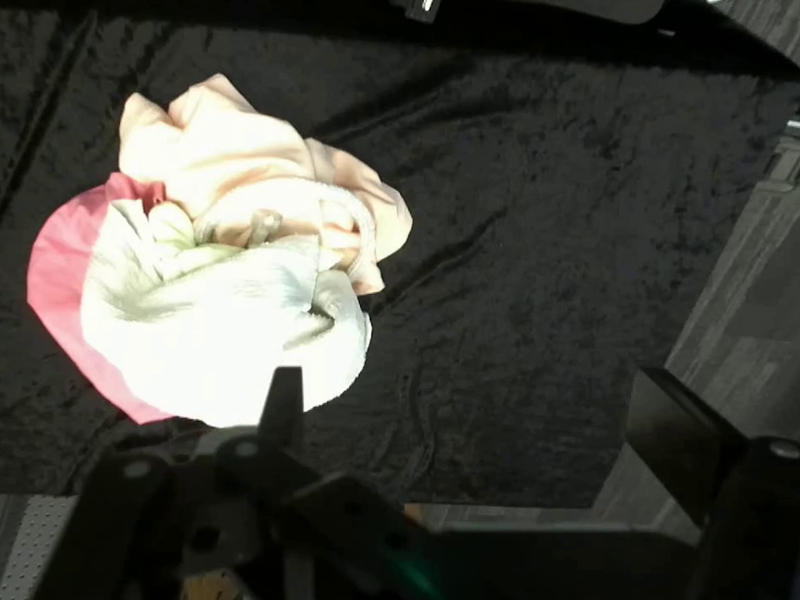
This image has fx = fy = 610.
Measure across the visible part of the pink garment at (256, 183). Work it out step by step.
True span ≈ 25.6 cm
Edge pixels: (126, 102), (378, 259)
Apparent span = √((378 - 126)² + (259 - 102)²) = 297 px
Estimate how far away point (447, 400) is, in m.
0.729
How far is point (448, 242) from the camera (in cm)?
60.5
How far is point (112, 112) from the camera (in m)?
0.518
